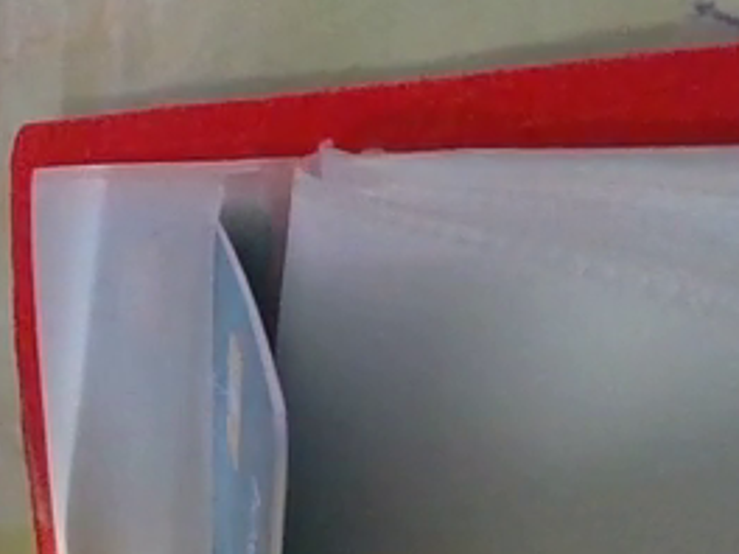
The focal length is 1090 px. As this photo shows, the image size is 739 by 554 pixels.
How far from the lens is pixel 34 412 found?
0.548ft

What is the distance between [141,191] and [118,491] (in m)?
0.04

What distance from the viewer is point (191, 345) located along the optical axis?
0.12 meters

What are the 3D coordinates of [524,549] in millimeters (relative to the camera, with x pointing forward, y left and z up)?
(82, -11, -20)

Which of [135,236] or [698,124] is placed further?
[135,236]

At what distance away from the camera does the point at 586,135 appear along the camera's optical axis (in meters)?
0.08

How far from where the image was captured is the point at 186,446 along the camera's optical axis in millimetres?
124

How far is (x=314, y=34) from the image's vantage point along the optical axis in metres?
0.11

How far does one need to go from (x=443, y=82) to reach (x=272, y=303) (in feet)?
0.09

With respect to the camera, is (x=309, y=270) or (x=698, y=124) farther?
(x=309, y=270)

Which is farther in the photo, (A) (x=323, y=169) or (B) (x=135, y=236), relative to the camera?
(B) (x=135, y=236)

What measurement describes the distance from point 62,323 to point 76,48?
39 mm

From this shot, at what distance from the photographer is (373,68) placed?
0.10m

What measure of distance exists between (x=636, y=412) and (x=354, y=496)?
0.03 m

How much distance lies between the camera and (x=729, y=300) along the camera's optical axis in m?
0.07

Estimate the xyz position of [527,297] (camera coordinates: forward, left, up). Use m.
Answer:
(0.082, -0.011, -0.002)

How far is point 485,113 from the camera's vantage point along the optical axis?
0.09 meters

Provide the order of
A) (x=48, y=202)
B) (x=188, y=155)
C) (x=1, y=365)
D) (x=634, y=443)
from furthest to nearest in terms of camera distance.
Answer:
(x=1, y=365) > (x=48, y=202) > (x=188, y=155) > (x=634, y=443)

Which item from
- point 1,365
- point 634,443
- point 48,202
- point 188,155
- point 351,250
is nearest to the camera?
point 634,443

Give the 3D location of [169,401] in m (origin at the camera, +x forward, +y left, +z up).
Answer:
(0.127, 0.024, -0.015)

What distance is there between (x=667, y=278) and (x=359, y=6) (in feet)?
0.15

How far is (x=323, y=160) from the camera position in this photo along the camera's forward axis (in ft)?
0.34
